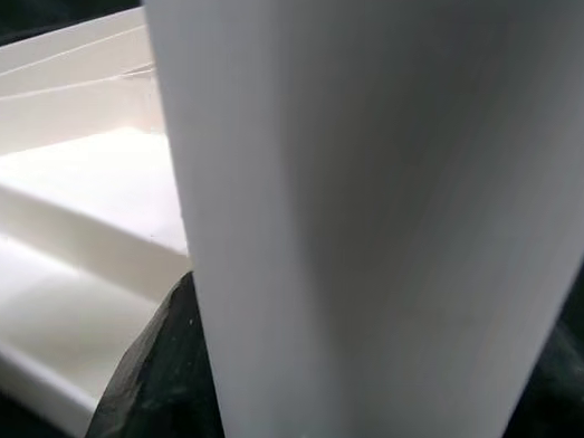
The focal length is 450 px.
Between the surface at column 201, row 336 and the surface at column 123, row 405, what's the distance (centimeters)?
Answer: 1.2cm.
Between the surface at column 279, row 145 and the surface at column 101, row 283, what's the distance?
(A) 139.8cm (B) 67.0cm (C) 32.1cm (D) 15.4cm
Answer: D
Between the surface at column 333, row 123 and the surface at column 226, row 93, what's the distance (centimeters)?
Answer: 1.3cm.
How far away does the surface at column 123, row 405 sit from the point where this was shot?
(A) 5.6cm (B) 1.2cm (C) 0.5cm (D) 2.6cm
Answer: A
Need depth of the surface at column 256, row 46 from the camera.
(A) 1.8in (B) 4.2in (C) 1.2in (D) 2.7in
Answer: A
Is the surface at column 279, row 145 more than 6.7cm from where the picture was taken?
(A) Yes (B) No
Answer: B
